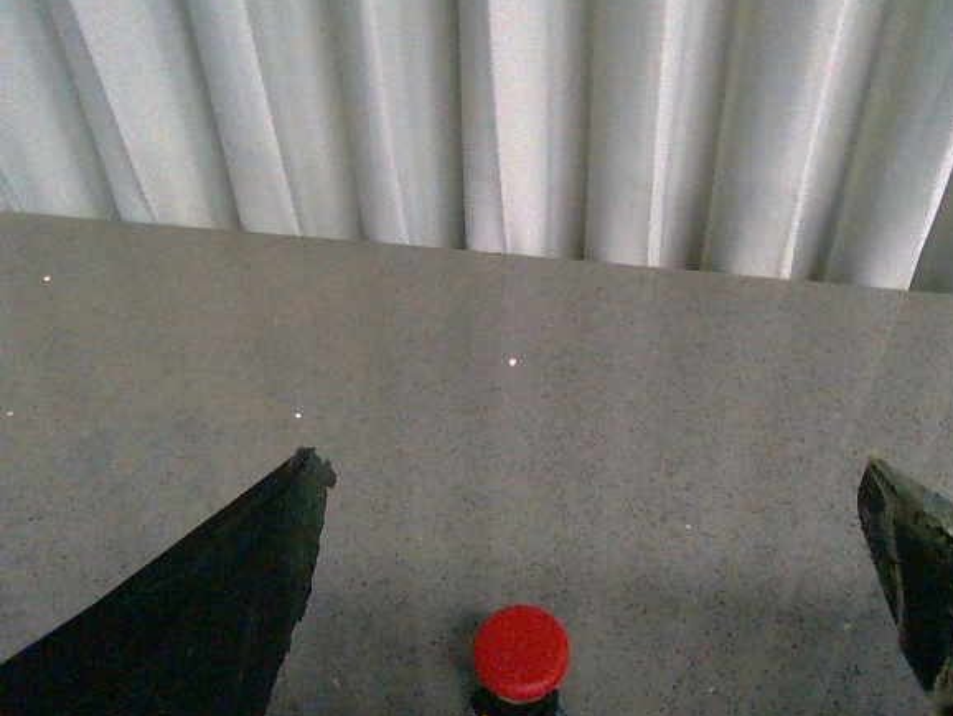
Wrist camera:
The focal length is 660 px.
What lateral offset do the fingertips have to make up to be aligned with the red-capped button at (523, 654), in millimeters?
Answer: Left by 10 mm.
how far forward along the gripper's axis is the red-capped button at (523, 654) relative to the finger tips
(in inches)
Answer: 3.1 in.
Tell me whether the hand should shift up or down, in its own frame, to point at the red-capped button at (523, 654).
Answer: Down.
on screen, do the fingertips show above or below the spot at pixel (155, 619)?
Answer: Above.
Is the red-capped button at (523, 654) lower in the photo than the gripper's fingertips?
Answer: Yes.
